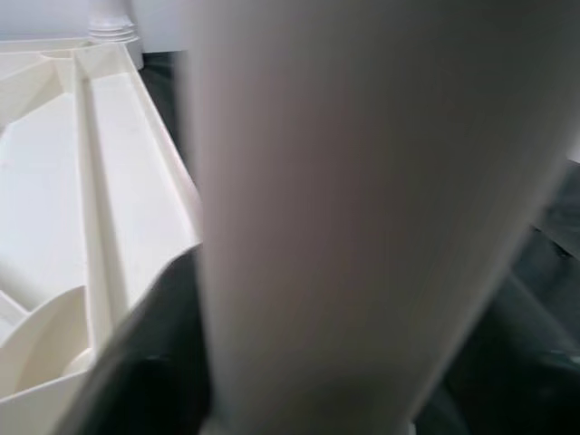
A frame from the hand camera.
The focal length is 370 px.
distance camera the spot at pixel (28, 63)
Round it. 0.36 m.
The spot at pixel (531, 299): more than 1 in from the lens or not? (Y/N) Y.
